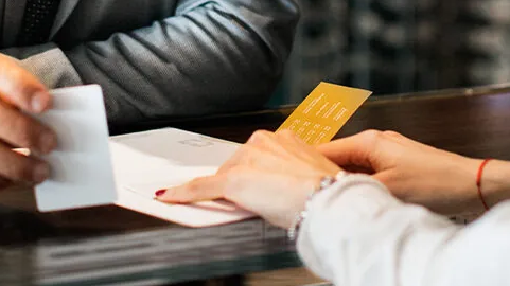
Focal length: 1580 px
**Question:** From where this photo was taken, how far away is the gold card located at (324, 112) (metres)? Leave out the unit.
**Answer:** 1.56

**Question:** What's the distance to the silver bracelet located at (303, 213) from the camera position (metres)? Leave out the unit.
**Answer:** 1.33

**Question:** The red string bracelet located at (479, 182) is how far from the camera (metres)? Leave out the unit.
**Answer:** 1.46

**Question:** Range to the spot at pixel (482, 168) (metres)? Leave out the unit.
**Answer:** 1.48

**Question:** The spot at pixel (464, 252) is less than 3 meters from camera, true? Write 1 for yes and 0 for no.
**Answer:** 1

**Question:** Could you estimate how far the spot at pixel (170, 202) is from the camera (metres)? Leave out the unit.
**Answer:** 1.39

